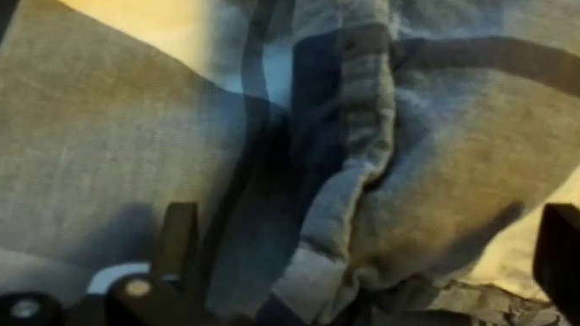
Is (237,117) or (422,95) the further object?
(237,117)

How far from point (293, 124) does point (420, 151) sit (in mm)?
42

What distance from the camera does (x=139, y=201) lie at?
0.553ft

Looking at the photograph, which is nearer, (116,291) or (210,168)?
(116,291)

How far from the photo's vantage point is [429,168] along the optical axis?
0.498ft

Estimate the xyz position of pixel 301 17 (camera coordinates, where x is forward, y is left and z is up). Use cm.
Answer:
(19.4, -0.3, 4.5)

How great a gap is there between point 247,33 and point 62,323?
5.29 inches

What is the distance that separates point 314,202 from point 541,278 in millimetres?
60

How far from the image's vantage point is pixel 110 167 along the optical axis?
0.166m

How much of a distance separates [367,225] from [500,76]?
0.049 m

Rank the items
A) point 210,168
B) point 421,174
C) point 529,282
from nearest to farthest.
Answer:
point 421,174 → point 210,168 → point 529,282

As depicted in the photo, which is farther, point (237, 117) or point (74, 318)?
point (237, 117)

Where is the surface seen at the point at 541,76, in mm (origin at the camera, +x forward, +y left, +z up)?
(160, -62, 21)

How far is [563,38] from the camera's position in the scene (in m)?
0.162

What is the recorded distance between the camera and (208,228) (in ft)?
0.601

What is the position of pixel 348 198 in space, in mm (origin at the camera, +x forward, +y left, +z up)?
(150, -14, -8)

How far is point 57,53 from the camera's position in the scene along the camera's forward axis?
16.5cm

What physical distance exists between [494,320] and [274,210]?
109 mm

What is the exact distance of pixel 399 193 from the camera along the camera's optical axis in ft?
0.497

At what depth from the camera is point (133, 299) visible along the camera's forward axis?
11.0 cm

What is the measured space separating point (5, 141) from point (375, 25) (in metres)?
0.098

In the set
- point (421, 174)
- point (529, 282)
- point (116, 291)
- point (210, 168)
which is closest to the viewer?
point (116, 291)

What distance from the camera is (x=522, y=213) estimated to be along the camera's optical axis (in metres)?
0.163
